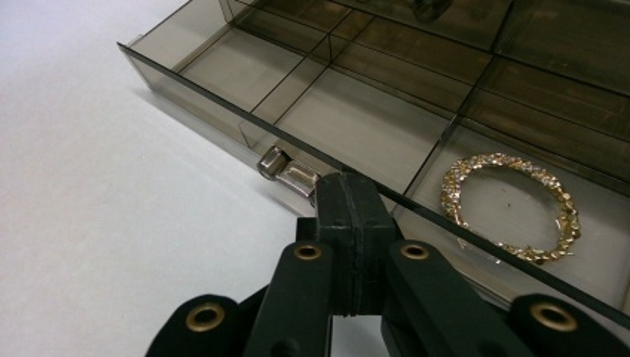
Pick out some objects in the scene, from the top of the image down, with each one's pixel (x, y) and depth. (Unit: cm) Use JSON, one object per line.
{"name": "transparent plastic organizer box", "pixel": [495, 134], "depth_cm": 13.8}
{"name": "gold bracelet", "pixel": [568, 220], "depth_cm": 11.3}

